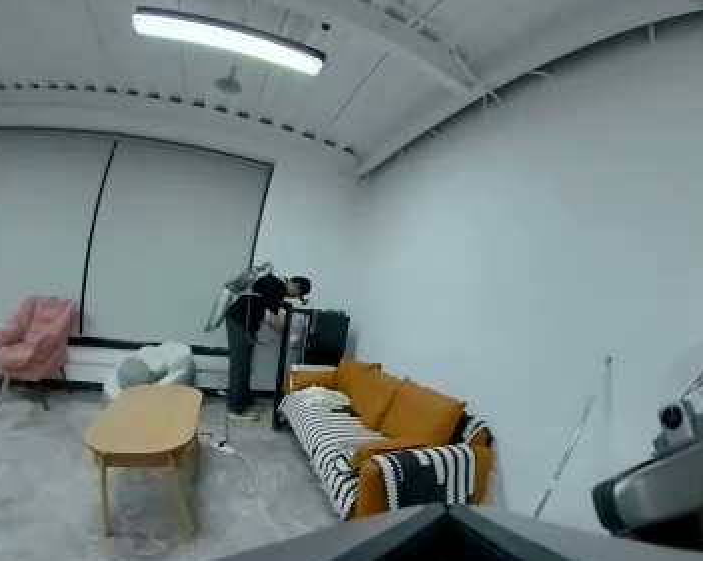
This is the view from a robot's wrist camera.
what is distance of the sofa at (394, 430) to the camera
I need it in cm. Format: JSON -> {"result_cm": 151.5}
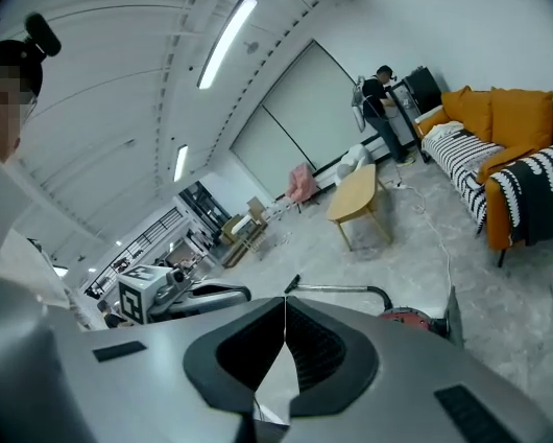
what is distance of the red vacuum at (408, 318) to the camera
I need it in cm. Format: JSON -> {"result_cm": 38.0}
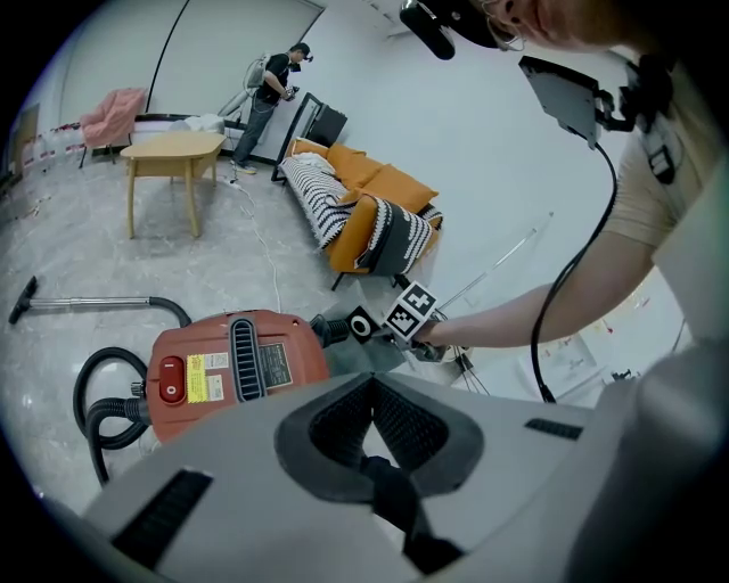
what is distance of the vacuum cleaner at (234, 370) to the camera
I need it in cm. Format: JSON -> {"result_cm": 14.9}
